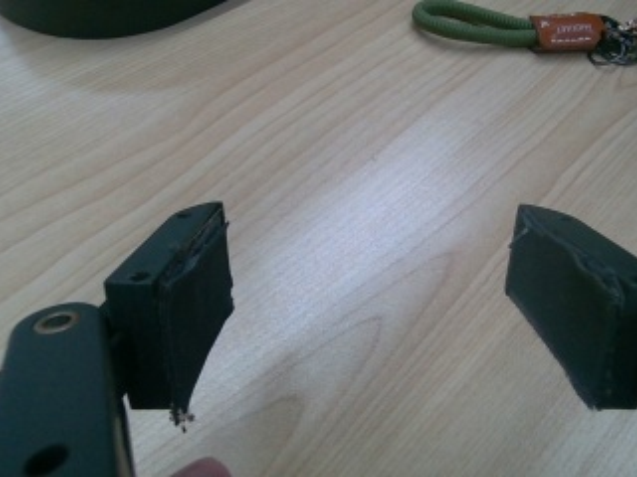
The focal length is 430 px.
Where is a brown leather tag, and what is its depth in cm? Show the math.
Location: (572, 30)
Endpoints: (538, 31), (602, 31)
Apparent size = 602 - 538 = 64 px
Real size ≈ 3.4 cm
Distance from the camera = focal length × real size / apparent size = 430 × 3.4 / 64 = 22.8 cm
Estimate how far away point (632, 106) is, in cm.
21.7
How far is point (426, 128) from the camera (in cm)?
20.2
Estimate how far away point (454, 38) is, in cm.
22.7
